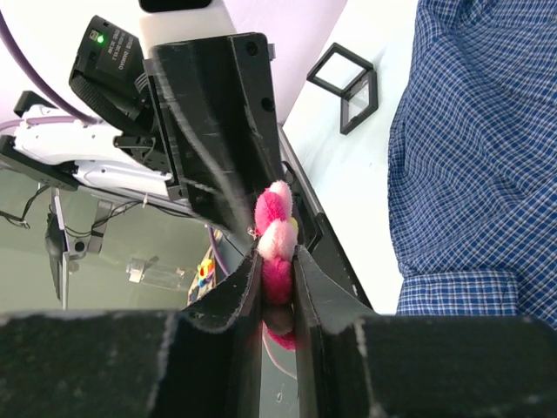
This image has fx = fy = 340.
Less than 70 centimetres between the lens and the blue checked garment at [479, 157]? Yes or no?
yes
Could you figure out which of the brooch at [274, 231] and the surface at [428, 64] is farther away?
I'd go with the surface at [428, 64].
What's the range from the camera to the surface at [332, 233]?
45.4 centimetres, roughly.
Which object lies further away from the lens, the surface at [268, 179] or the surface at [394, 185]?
The surface at [394, 185], by depth.
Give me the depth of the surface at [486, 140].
That's 26.0 centimetres.
